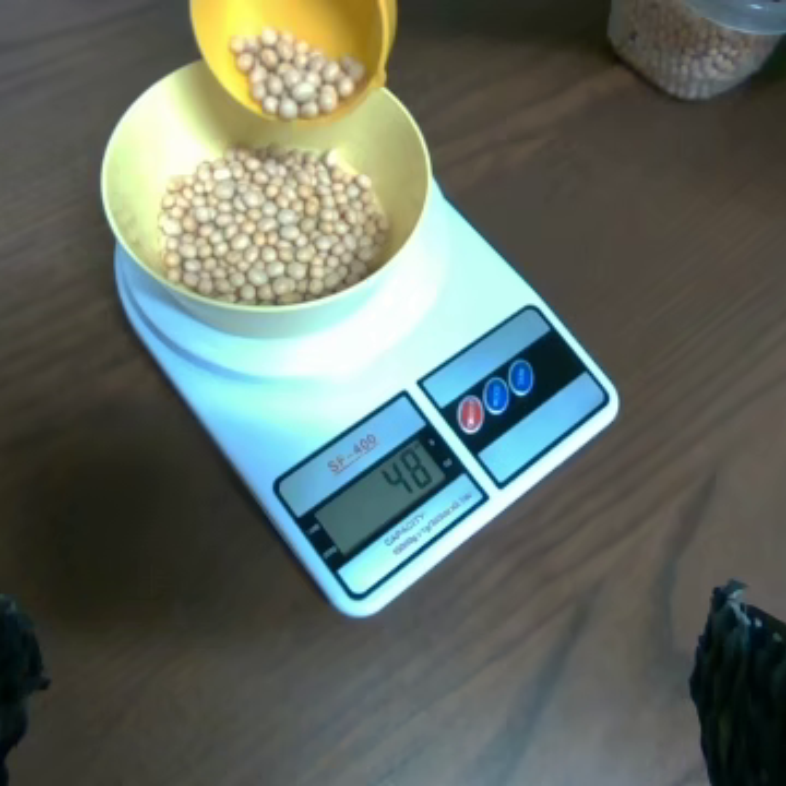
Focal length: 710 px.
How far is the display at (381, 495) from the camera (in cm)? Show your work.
Physical size ≈ 5.0 cm
Opposite edges: (329, 534), (431, 459)
Size in the image = √((431 − 329)² + (534 − 459)²) = 127 px
Distance = focal length × physical size / size in the image = 710 × 5.0 / 127 = 28.0 cm
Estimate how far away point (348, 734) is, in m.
0.257
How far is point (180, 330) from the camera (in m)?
0.279
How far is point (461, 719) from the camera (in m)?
0.262
